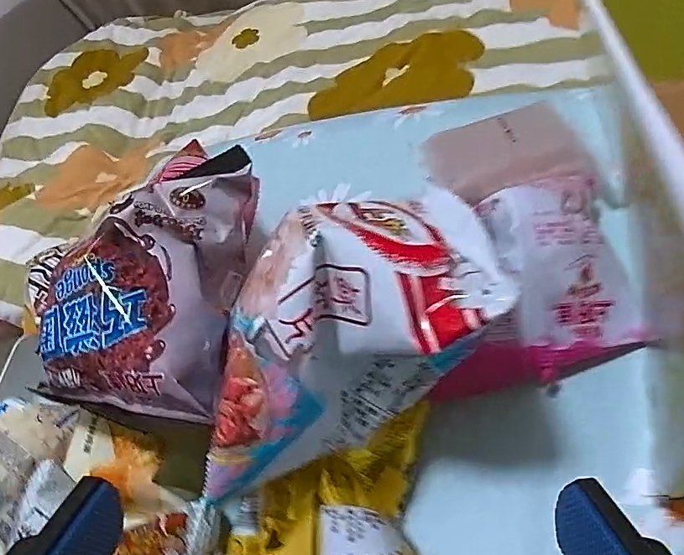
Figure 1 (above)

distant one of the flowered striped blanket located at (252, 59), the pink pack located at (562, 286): the flowered striped blanket
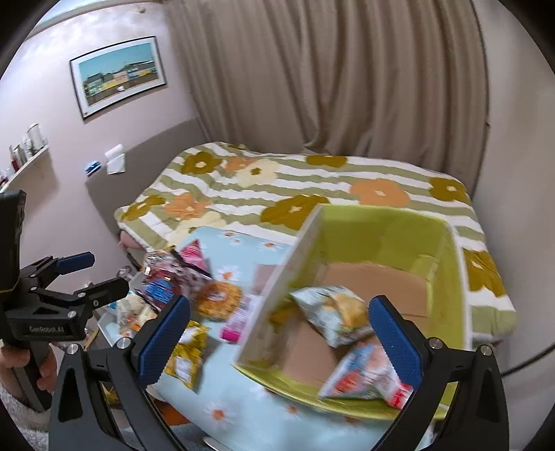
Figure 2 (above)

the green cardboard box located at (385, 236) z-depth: 0.361 m
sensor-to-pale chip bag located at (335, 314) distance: 0.273 m
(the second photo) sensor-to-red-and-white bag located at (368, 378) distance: 0.184 m
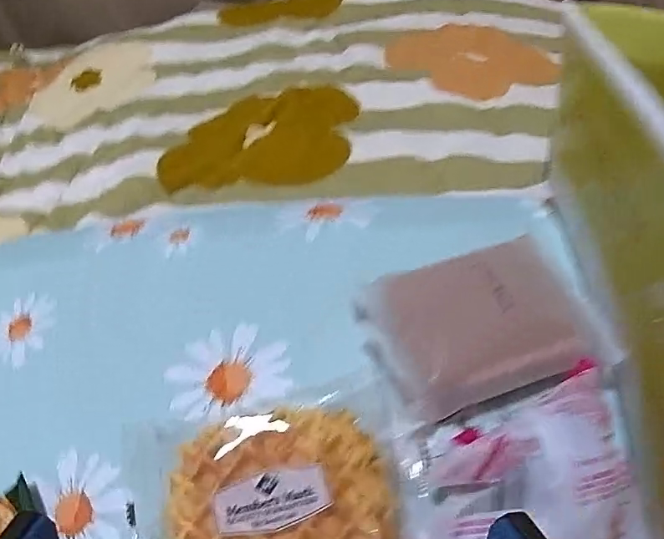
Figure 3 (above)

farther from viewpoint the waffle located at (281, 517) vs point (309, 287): point (309, 287)
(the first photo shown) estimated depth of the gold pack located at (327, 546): 0.165 m
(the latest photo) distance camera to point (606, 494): 0.140 m
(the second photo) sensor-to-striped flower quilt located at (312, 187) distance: 1.032 m
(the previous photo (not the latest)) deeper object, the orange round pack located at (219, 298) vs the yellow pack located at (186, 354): the orange round pack
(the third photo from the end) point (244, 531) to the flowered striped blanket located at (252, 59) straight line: 1.018 m
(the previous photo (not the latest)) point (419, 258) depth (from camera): 0.340 m
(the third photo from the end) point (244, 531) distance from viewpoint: 0.181 m
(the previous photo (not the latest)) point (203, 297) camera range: 0.389 m
